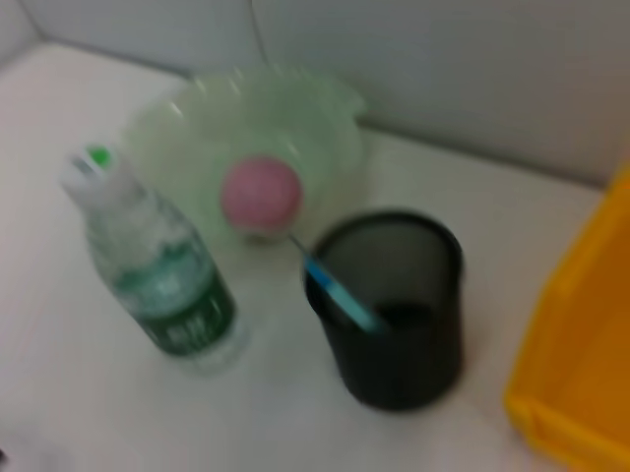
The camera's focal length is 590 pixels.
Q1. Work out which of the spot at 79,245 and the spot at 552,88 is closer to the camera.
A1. The spot at 552,88.

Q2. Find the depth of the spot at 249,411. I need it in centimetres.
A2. About 38.1 cm.

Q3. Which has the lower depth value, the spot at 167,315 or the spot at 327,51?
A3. The spot at 167,315.

